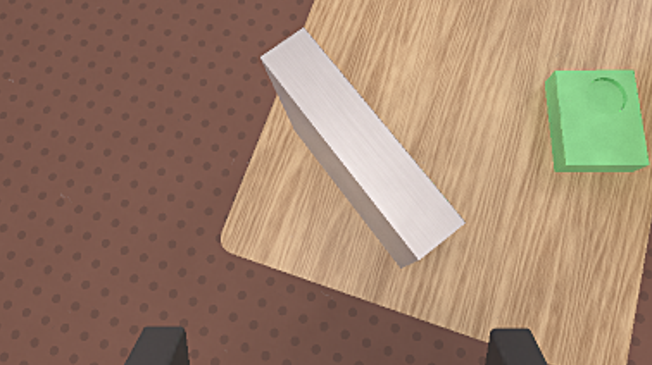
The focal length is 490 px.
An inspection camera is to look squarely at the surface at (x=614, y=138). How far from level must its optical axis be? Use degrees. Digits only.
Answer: 90
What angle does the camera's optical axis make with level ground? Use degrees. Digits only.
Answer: 78
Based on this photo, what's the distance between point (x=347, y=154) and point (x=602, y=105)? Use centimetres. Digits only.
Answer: 20.2
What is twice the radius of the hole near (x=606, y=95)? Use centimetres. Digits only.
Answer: 2.6
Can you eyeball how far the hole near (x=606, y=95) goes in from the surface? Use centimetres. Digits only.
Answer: 0.5
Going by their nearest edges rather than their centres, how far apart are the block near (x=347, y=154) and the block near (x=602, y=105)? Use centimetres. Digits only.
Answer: 9.7
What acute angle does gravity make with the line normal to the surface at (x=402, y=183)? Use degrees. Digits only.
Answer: 0
